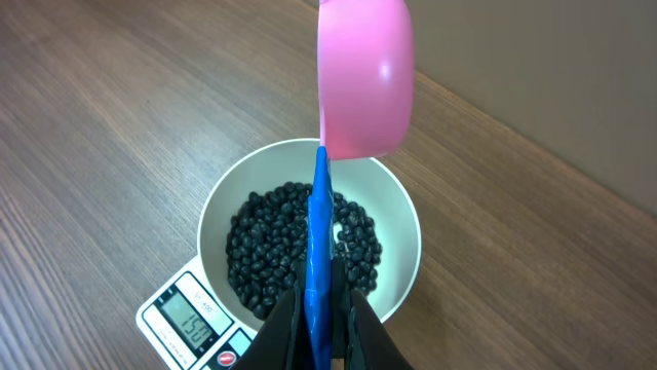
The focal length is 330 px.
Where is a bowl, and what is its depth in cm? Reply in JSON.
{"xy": [279, 163], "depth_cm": 30.5}
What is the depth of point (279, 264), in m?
0.279
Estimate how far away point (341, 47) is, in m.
0.105
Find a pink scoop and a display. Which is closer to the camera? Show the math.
Pink scoop: at (365, 30), depth: about 10.5 cm
Display: at (195, 330), depth: about 29.0 cm
Depths: 10.5 < 29.0
Closer to the camera: pink scoop
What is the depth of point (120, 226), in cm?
35.1
